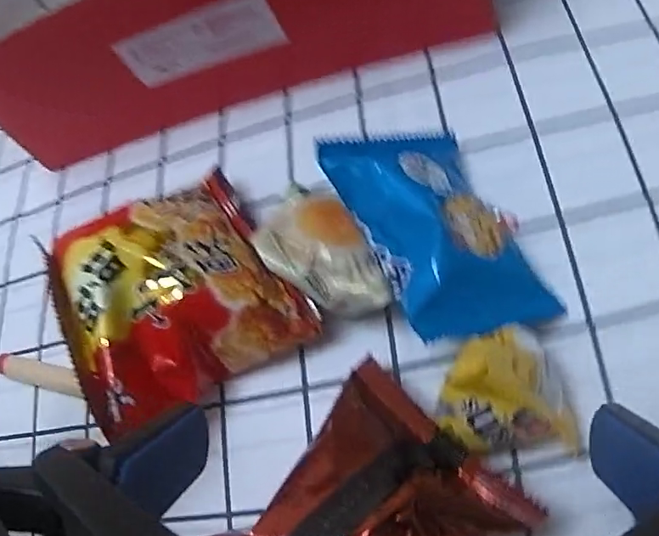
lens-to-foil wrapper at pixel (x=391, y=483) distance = 18.4cm
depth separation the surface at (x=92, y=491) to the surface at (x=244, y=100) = 25.8cm
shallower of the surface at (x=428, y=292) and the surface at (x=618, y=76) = the surface at (x=428, y=292)
